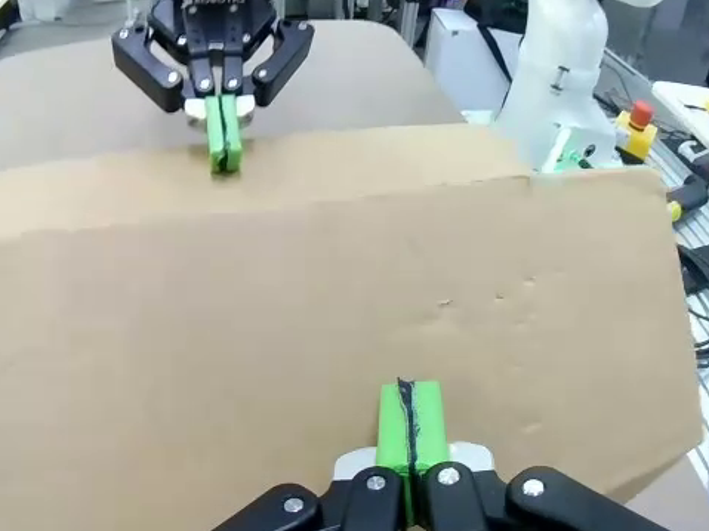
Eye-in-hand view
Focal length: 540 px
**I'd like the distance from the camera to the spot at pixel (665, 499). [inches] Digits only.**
10.8

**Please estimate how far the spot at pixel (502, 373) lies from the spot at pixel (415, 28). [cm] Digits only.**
222.5

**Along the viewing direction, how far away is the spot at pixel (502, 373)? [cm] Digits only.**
16.6

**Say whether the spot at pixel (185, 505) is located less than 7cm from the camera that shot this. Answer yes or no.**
No

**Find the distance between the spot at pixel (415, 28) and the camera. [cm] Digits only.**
212.1

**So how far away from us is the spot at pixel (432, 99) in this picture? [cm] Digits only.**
58.3

